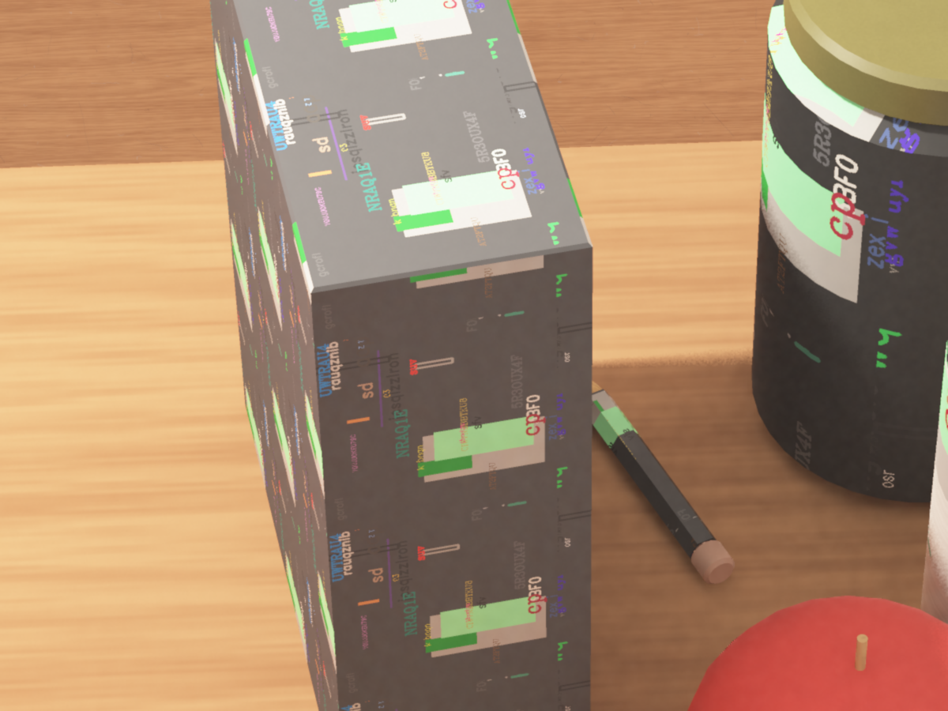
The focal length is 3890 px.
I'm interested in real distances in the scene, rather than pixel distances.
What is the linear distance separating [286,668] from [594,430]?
0.381ft

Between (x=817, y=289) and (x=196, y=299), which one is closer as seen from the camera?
(x=817, y=289)

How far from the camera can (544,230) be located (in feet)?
2.774

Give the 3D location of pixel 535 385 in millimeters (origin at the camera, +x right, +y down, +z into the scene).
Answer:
(14, 7, 870)

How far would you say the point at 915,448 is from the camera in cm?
102.0

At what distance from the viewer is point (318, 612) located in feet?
3.107

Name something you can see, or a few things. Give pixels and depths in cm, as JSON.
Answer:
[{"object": "pencil", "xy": [660, 489], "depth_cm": 103.7}]

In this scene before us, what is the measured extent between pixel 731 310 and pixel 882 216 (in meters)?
0.136

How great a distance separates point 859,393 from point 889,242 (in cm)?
5.7

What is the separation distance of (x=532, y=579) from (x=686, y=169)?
0.248 m

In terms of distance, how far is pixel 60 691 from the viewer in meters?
1.003

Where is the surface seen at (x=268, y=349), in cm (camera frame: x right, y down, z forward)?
(-5.1, -0.1, 96.6)

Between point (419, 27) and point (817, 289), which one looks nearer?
point (419, 27)

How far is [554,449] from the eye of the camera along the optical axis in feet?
2.908

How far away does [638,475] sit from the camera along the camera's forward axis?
3.422 feet

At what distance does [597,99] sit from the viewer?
249.7cm

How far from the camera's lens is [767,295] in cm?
102.4

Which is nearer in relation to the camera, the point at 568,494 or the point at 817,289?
the point at 568,494
